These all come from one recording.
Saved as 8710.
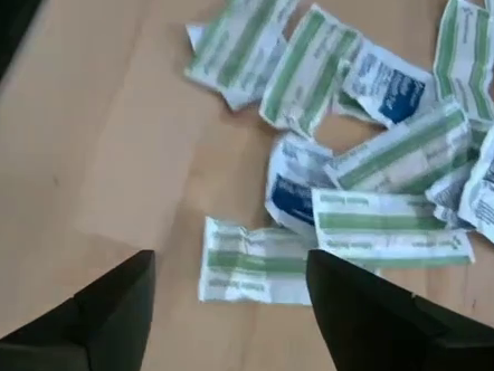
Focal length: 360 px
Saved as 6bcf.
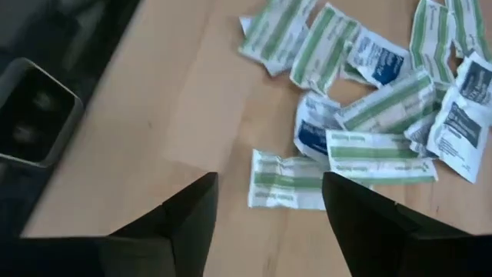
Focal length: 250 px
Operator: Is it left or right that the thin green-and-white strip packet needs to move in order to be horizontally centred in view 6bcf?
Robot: left
